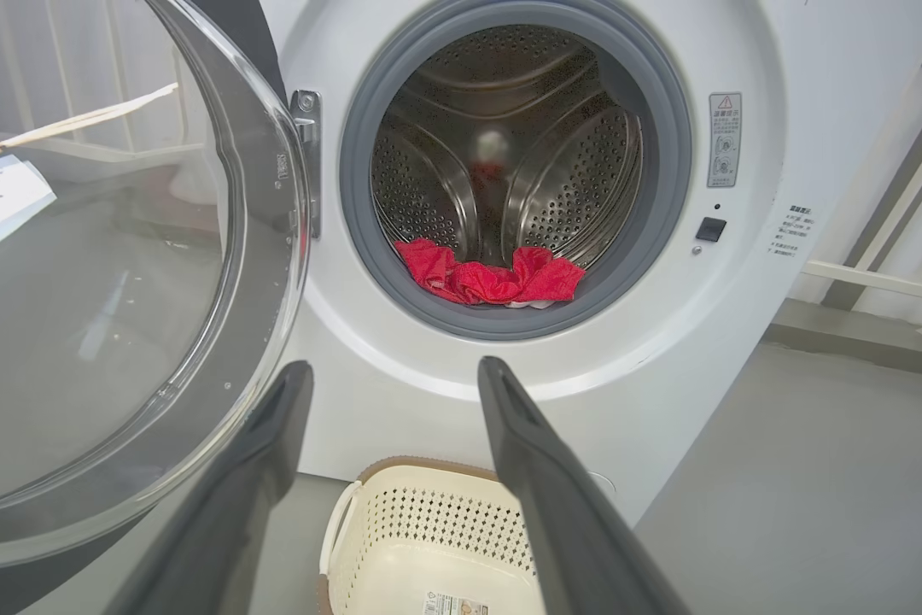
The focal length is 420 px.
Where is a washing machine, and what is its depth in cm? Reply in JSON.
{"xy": [353, 114], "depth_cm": 43.4}
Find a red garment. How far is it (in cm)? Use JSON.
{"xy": [542, 278], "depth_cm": 52.3}
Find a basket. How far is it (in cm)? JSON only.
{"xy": [425, 547], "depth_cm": 59.8}
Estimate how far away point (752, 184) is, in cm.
39.2
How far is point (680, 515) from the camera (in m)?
0.707
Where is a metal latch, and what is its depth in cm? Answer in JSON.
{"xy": [307, 99], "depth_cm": 42.9}
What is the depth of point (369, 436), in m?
0.646
